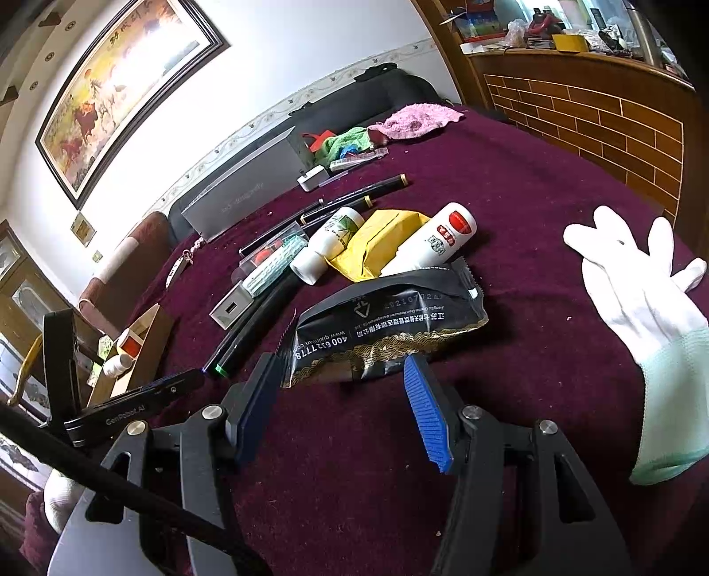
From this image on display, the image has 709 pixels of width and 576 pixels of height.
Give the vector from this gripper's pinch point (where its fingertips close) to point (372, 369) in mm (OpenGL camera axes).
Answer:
(18, -10, -26)

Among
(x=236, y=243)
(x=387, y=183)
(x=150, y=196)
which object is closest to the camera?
(x=387, y=183)

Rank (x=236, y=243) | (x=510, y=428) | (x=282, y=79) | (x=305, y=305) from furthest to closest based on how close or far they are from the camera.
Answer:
(x=282, y=79)
(x=236, y=243)
(x=305, y=305)
(x=510, y=428)

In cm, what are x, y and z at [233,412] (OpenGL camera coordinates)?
(-3.4, -3.9, -7.7)

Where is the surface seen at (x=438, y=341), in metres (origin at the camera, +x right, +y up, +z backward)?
(0.050, -0.026, -0.132)

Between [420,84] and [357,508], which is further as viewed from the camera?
[420,84]

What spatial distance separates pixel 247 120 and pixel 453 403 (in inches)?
72.57

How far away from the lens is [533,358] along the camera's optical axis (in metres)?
0.12

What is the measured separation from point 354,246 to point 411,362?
0.14m

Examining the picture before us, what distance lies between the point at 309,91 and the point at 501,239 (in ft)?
5.49

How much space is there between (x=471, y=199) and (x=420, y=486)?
9.27 inches

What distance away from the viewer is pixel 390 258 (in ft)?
0.67

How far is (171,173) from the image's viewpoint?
5.098ft

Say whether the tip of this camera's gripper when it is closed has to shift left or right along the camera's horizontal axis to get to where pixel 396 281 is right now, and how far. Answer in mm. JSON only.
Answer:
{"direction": "right", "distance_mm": 29}

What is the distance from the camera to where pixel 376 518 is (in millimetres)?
98

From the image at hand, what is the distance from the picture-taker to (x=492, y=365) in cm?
12.6

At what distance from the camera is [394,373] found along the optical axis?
15.4 centimetres

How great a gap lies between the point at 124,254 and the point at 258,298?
5.307 ft

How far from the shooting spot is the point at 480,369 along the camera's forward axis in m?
0.13

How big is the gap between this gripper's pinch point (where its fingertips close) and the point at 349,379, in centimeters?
3.1

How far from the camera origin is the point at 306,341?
0.15 m

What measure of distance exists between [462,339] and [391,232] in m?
0.10

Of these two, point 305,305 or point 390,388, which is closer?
point 390,388

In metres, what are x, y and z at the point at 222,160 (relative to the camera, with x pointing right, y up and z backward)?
(-0.785, 0.866, -1.553)

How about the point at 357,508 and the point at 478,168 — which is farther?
the point at 478,168

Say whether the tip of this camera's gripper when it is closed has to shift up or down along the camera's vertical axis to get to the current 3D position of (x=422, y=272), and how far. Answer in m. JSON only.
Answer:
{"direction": "up", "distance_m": 0.047}

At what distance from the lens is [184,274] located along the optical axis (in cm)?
52.8
